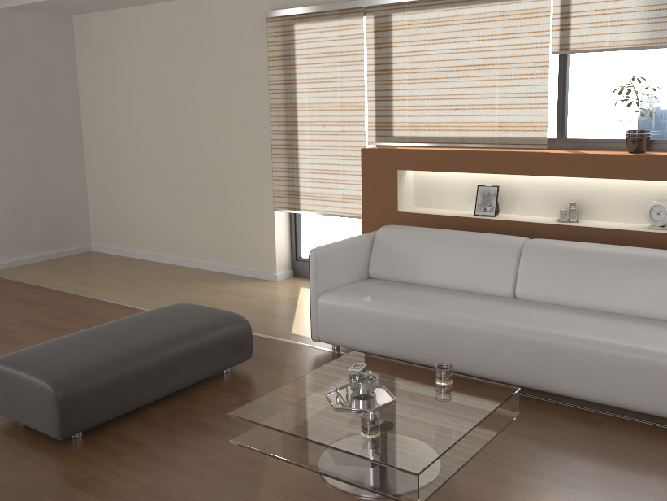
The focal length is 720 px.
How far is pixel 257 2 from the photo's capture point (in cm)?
603

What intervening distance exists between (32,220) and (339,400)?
213 inches

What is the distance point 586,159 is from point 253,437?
9.33ft

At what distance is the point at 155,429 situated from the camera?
3.56 m

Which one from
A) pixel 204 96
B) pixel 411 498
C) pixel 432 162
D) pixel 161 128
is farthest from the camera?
pixel 161 128

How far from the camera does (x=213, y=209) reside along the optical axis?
6.78 meters

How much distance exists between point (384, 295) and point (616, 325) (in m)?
1.35

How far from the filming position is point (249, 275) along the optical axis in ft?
21.7

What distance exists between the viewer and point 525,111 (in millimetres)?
4802

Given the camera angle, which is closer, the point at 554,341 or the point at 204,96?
the point at 554,341

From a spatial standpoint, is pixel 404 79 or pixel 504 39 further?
pixel 404 79

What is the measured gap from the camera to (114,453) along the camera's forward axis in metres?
3.32

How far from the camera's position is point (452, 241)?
181 inches

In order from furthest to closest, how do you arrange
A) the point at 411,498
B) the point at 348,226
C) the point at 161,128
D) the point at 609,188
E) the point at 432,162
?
the point at 161,128
the point at 348,226
the point at 432,162
the point at 609,188
the point at 411,498

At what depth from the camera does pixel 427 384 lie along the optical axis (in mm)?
3240

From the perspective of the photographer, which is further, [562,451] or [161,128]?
[161,128]

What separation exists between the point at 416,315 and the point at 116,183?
456 cm

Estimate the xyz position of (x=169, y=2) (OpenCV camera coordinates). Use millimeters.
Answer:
(-1522, -2295, 6651)

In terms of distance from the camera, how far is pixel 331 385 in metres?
3.25

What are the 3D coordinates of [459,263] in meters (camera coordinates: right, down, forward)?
(0.79, 0.08, 4.53)

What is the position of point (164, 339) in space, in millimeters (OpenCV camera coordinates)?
(-893, 470, 3835)

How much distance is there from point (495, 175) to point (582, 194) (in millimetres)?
635

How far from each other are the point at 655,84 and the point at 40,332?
448 cm
